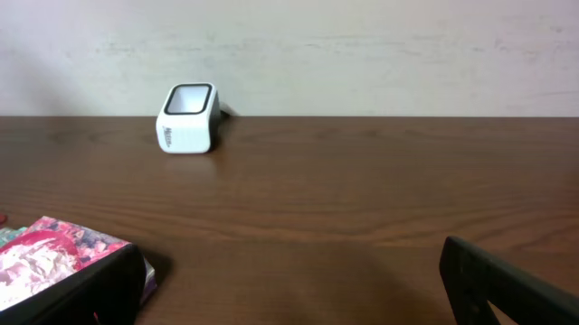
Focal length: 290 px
Along the camera's viewing axis, the scanner at (x=189, y=118) is 463 millimeters out.
The range from the camera to the point at (x=508, y=67) is 525 millimeters.
When the point at (x=141, y=123) and the purple-and-red packet at (x=54, y=262) are compared by distance to the camera, the closer is the purple-and-red packet at (x=54, y=262).
